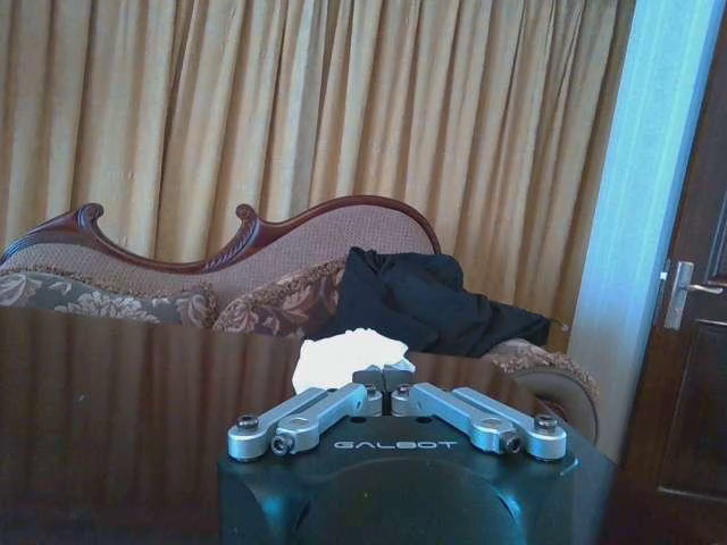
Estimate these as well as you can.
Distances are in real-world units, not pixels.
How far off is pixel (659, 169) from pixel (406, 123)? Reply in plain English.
A straight line from pixel (406, 123) to pixel (659, 169) would be 1.15 metres long.

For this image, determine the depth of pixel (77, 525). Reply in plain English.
From where the picture was taken, pixel (77, 525) is about 0.22 metres away.

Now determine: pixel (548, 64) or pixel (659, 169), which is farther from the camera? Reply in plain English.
Between pixel (548, 64) and pixel (659, 169), the more distant from the lens is pixel (548, 64).

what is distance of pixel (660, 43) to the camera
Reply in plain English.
Pixel (660, 43) is at a depth of 1.74 metres.

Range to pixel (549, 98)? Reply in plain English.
From where the picture was taken, pixel (549, 98) is about 2.34 metres away.

